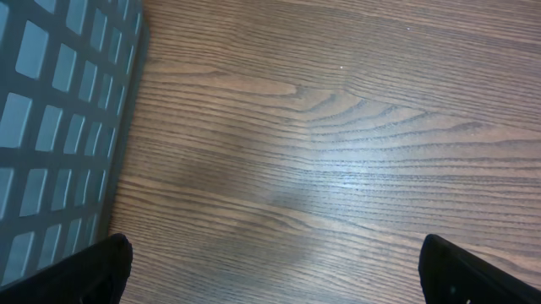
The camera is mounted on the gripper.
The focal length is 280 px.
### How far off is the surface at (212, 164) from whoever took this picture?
276 mm

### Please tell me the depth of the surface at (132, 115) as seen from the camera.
280 mm

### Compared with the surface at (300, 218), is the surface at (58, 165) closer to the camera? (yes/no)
Yes

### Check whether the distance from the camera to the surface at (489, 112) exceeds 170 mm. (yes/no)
Yes

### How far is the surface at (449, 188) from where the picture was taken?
269 mm

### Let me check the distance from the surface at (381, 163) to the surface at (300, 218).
97 mm

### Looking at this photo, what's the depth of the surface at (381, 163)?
273 mm

